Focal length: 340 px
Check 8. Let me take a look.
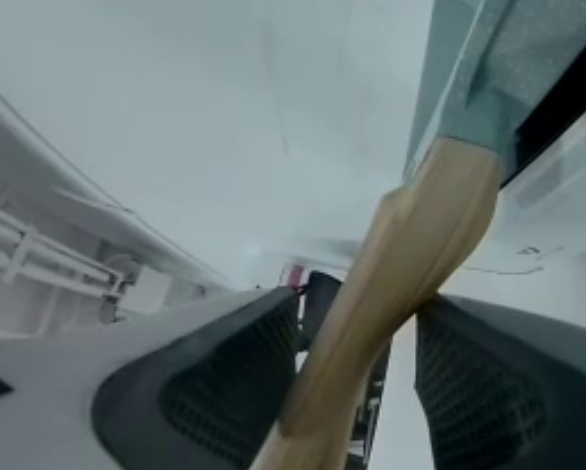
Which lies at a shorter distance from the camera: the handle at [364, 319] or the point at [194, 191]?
The closer one is the handle at [364, 319].
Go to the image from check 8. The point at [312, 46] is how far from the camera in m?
About 0.409 m.
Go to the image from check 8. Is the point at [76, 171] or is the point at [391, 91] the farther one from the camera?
I'd go with the point at [76, 171].
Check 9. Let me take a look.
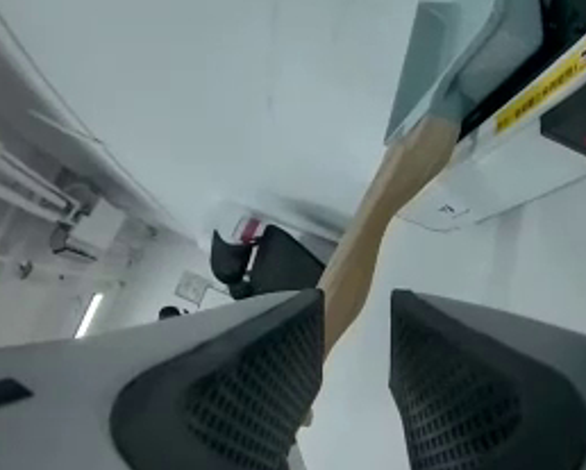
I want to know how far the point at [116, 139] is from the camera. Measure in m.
Maybe 1.763 m.
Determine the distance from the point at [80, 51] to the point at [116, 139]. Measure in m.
The distance is about 0.900 m.
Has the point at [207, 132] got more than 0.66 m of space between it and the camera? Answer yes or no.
Yes
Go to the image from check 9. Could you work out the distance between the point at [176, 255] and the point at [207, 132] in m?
About 5.127 m apart.
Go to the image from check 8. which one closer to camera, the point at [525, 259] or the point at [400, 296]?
It's the point at [400, 296].
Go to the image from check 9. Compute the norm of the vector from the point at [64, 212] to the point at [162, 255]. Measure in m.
Estimated: 2.642 m.
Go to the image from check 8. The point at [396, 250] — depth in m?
Its depth is about 0.099 m.
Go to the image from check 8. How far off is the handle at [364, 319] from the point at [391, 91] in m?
0.428 m or so.
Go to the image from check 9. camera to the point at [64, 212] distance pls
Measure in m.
The point at [64, 212] sits about 3.248 m away.
